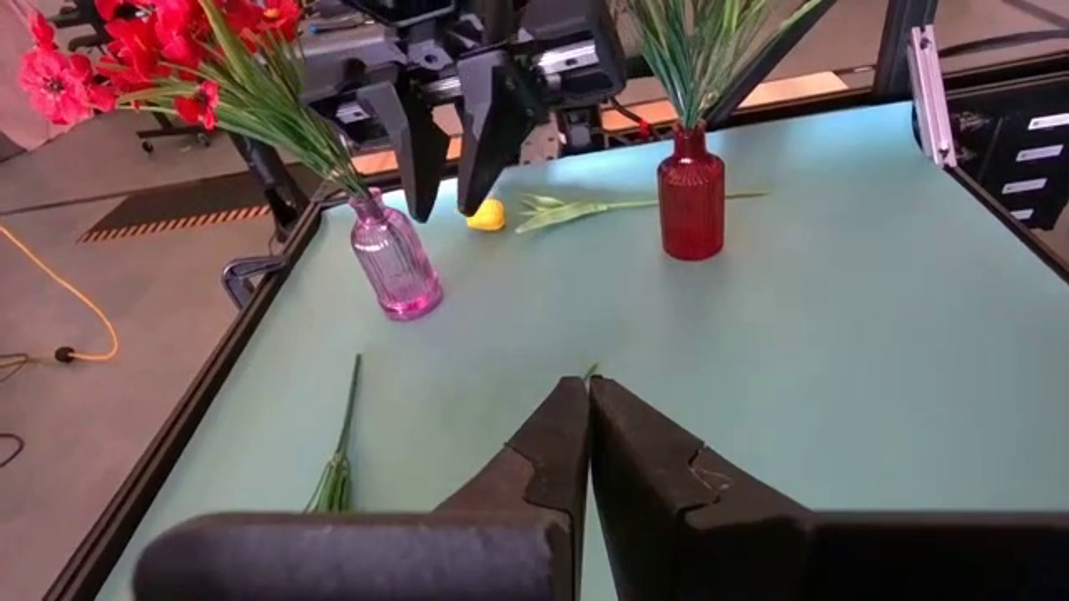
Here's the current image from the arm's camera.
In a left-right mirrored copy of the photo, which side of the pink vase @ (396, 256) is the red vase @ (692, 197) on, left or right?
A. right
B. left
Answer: B
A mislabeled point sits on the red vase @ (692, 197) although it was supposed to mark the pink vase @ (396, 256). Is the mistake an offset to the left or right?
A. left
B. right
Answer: B
